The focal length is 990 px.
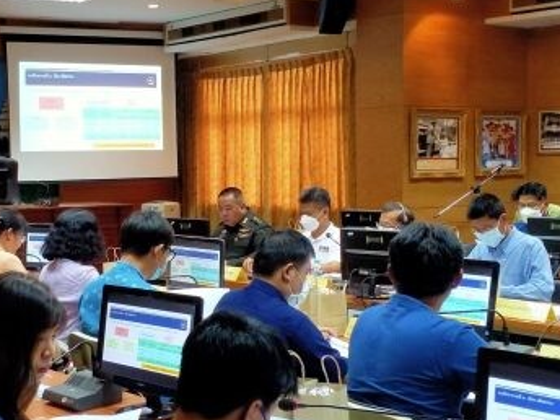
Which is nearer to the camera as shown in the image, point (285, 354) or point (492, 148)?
point (285, 354)

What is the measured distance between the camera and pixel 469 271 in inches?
179

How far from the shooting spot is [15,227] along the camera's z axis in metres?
4.99

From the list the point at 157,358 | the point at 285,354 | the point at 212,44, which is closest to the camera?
the point at 285,354

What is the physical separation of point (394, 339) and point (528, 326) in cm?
210

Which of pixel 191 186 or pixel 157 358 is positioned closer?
pixel 157 358

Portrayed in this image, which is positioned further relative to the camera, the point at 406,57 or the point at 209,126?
the point at 209,126

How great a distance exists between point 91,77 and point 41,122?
83 cm

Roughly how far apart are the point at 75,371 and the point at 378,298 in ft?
7.15

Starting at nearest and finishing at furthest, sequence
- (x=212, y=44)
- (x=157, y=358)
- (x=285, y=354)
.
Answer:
(x=285, y=354) < (x=157, y=358) < (x=212, y=44)

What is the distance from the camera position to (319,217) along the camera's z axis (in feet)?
24.1

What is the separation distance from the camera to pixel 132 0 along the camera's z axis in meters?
10.1

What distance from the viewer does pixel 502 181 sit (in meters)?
10.6

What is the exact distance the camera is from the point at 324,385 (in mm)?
3237

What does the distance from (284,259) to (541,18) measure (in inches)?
284

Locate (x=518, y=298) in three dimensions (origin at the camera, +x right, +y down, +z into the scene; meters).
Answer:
(1.31, 0.49, 5.60)

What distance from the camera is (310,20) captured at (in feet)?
33.8

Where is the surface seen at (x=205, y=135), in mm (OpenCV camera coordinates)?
(-940, -931, 12435)

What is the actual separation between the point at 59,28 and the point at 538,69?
5332mm

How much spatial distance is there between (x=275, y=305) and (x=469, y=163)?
7018mm

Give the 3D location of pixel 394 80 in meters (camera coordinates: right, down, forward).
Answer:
(1.09, -1.24, 9.71)

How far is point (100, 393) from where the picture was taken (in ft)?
10.7

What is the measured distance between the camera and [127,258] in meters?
4.14
